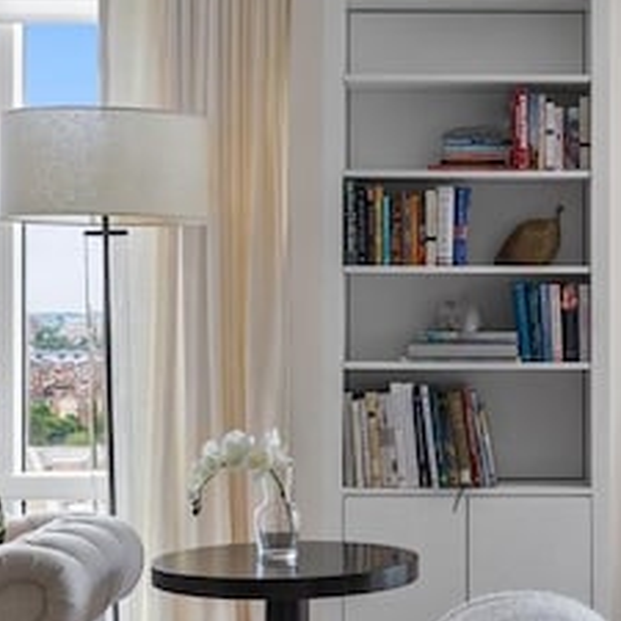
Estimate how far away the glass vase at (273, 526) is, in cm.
385.5
